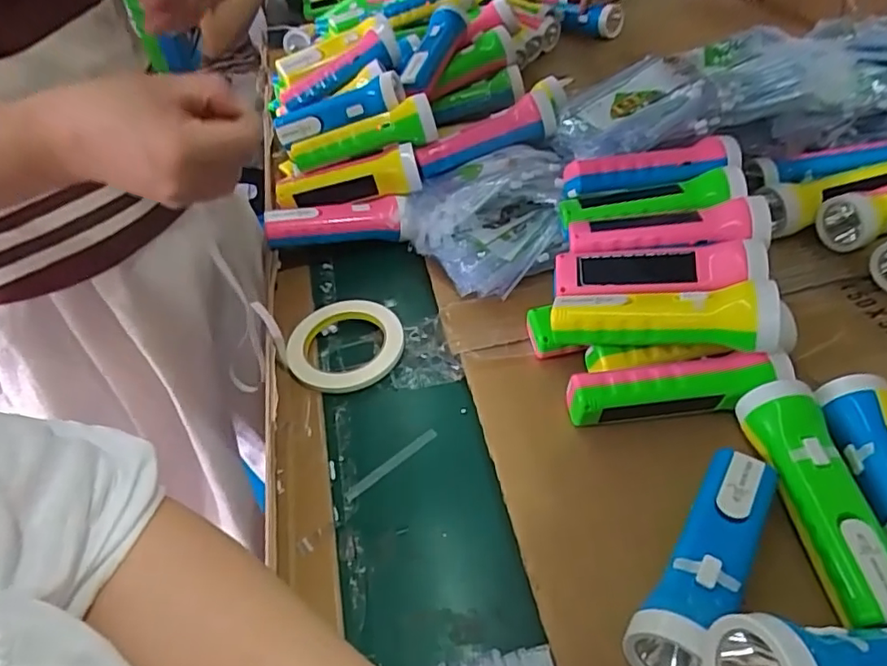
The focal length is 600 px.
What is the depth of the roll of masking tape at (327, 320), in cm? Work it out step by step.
Edges: (285, 347), (404, 347)
Actual size: about 11.5 cm
Size in the image = 404 - 285 = 119 px
Depth = focal length * actual size / size in the image = 600 * 11.5 / 119 = 58.0 cm
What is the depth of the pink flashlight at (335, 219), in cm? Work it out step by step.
Edges: (262, 225), (405, 217)
Actual size: about 16.3 cm
Size in the image = sqrt((405 - 262)^2 + (225 - 217)^2) = 143 px
Depth = focal length * actual size / size in the image = 600 * 16.3 / 143 = 68.4 cm
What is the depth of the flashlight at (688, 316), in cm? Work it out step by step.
Edges: (551, 311), (790, 318)
Actual size: about 18.6 cm
Size in the image = sqrt((790 - 551)^2 + (318 - 311)^2) = 239 px
Depth = focal length * actual size / size in the image = 600 * 18.6 / 239 = 46.7 cm
